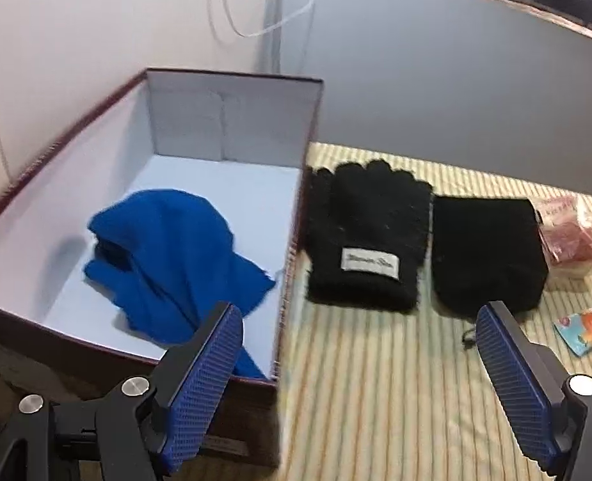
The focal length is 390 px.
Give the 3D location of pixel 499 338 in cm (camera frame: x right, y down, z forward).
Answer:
(5.0, 2.6, 8.7)

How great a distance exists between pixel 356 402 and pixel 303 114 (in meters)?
0.256

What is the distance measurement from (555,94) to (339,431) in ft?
2.351

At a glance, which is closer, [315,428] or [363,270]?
[315,428]

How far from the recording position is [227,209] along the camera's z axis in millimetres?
335

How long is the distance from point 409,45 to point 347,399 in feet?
2.034

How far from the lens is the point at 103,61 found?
0.890 feet

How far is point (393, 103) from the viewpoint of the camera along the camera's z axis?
69.2cm

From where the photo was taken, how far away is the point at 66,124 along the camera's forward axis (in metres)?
0.252

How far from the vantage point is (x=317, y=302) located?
264mm

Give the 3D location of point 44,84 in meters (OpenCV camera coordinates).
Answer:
(-0.179, -0.099, 0.215)

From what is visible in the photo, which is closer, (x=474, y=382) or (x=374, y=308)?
(x=474, y=382)

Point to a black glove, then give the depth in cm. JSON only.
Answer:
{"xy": [367, 236], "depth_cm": 28.7}

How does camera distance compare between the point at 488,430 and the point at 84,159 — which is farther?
the point at 84,159

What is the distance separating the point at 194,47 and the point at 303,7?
0.305 meters

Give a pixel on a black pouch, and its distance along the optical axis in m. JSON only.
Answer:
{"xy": [489, 258], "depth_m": 0.265}

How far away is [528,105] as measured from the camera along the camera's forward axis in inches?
24.34

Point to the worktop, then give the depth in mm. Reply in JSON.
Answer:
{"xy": [385, 417], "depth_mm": 201}

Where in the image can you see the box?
[298,226]

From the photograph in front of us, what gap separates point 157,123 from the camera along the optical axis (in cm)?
37.0

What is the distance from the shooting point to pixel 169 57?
373 millimetres
